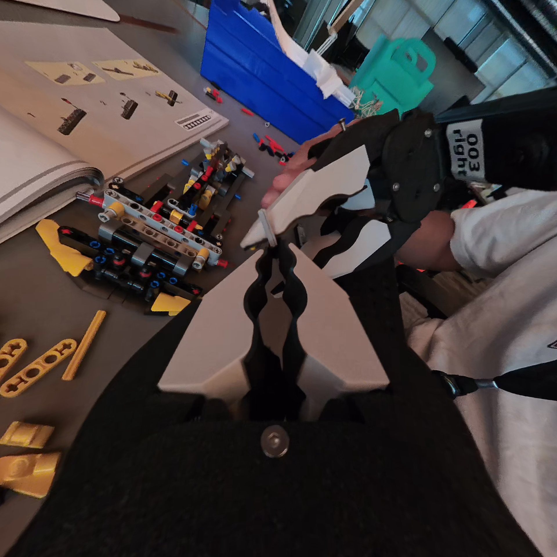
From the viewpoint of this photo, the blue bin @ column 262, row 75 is 40.1 centimetres away.
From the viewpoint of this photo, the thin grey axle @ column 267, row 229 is 13.9 centimetres away.
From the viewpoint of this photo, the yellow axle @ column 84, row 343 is 12.8 centimetres away.
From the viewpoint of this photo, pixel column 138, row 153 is 22.6 centimetres away.
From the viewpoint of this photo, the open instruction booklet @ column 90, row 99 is 23.3 centimetres away.
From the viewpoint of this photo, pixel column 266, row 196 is 19.0 centimetres away.
